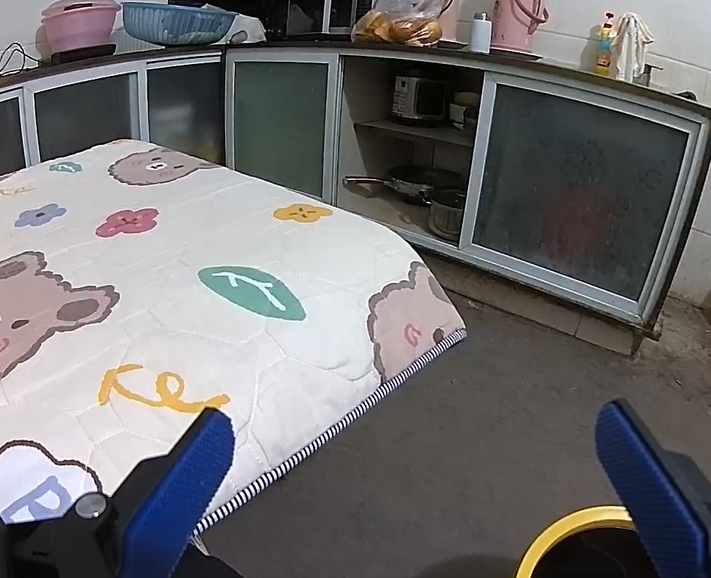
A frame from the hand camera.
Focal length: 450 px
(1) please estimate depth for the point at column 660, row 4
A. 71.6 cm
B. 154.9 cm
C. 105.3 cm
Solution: C
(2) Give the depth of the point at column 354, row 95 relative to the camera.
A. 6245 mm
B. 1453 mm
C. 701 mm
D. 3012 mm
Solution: B
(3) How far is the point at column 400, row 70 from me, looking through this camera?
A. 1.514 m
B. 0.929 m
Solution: A
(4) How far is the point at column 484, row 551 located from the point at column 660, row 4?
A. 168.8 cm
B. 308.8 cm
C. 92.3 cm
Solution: A
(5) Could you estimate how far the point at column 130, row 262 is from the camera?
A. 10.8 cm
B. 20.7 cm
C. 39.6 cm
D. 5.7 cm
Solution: C
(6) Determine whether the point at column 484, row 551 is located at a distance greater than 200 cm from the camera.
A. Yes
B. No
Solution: B
